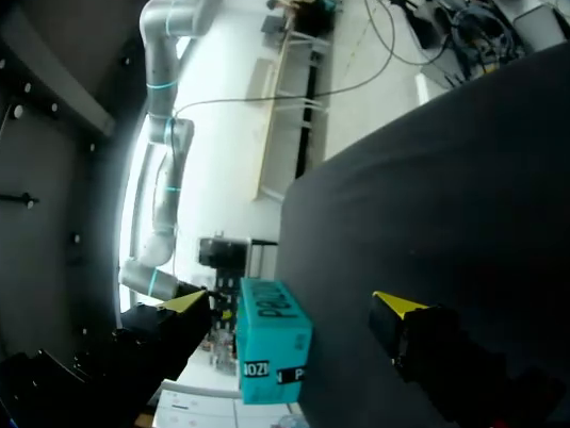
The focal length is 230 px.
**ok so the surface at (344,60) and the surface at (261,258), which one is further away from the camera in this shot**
Probably the surface at (261,258).

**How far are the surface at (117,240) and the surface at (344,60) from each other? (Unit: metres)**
They're about 3.86 meters apart.

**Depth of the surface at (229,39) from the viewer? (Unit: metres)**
That's 3.16 meters.

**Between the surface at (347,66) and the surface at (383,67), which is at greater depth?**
That would be the surface at (347,66).

